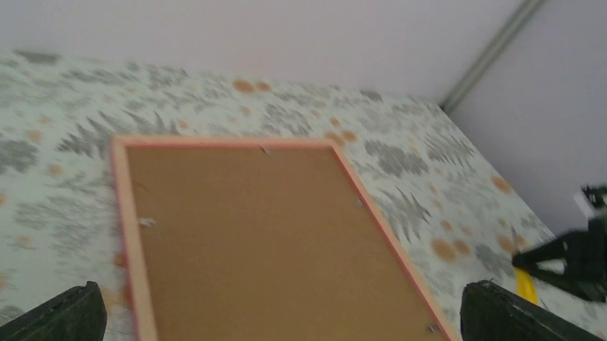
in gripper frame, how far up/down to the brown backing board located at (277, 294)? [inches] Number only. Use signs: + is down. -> 8.5
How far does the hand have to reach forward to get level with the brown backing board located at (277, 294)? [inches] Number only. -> 9.1
